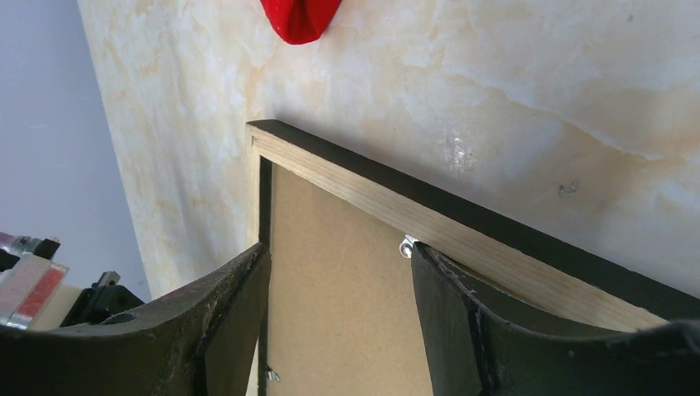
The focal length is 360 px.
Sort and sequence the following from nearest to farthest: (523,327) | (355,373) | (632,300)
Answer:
(523,327)
(632,300)
(355,373)

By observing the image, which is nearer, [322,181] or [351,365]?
[322,181]

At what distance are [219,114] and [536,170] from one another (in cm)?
21.9

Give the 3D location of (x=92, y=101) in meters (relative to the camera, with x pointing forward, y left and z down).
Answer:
(0.504, 0.369, -0.141)

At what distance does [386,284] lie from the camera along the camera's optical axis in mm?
175

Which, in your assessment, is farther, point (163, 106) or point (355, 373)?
point (163, 106)

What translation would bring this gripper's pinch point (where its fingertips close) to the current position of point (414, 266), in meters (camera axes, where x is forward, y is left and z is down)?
(-0.004, -0.030, 0.007)

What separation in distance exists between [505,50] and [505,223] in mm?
59

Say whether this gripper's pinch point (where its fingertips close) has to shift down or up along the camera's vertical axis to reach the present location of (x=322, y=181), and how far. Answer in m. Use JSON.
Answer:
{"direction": "up", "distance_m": 0.029}

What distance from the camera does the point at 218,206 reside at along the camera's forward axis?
30.1cm

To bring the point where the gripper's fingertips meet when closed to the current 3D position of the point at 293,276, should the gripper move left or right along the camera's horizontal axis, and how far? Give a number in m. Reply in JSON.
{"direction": "left", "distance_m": 0.033}

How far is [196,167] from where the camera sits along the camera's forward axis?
0.314 metres

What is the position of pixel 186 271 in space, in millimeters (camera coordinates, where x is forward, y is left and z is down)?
(402, 186, 81)

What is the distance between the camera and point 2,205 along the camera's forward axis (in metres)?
0.453

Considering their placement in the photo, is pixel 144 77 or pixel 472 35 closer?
pixel 472 35

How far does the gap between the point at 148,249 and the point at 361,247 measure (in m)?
0.424

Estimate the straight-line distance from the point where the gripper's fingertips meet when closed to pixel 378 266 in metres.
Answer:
0.034

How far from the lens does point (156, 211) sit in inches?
16.72

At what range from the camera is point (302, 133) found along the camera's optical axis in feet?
0.648

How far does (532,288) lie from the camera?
0.375 feet

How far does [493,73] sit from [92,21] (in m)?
0.490

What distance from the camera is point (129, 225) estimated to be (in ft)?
1.827

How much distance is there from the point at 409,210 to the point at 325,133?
0.235 feet

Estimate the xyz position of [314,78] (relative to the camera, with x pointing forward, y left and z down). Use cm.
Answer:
(18.5, 1.9, -6.3)

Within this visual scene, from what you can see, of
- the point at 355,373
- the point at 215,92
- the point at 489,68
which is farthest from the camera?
the point at 215,92

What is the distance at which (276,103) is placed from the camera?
212 millimetres

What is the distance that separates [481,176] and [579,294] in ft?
0.167
